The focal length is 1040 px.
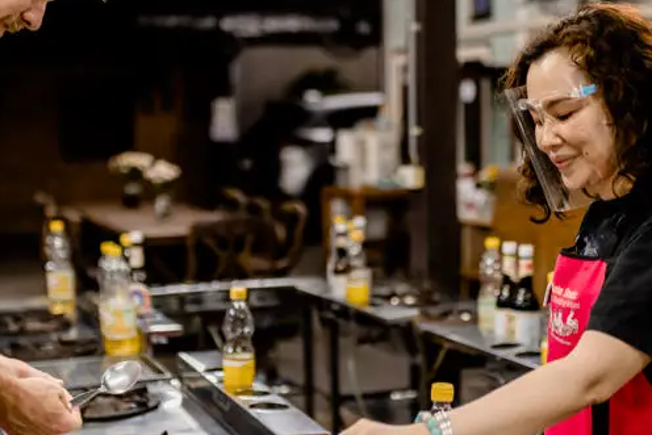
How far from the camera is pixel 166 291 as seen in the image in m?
4.88

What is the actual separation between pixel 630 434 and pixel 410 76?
4586mm

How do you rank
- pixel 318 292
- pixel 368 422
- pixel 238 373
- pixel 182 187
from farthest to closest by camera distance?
pixel 182 187 → pixel 318 292 → pixel 238 373 → pixel 368 422

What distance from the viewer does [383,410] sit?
18.4 feet

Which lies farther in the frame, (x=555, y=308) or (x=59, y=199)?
(x=59, y=199)

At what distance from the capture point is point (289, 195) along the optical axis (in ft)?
49.1

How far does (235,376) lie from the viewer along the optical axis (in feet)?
9.58

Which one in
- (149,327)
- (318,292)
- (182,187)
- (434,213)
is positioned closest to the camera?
(149,327)

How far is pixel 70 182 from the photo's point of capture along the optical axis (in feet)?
51.2

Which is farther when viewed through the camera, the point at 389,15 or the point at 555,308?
the point at 389,15

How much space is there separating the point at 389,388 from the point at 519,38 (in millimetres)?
4981

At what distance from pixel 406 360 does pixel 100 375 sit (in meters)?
4.24

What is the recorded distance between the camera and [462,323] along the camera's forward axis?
431cm

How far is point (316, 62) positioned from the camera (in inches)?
609

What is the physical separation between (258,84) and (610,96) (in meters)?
13.8

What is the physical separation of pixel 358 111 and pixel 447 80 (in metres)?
8.98

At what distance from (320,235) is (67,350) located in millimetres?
11228

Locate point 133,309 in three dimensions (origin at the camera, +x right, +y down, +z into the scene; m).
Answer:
(-0.69, 0.33, 3.69)

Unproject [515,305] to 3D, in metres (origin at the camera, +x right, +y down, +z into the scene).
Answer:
(0.70, 0.33, 3.85)

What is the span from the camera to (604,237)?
5.83 ft

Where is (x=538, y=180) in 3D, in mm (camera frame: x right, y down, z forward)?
(417, -72, 2056)

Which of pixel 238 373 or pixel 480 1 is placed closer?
pixel 238 373

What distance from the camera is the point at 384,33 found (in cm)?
1301
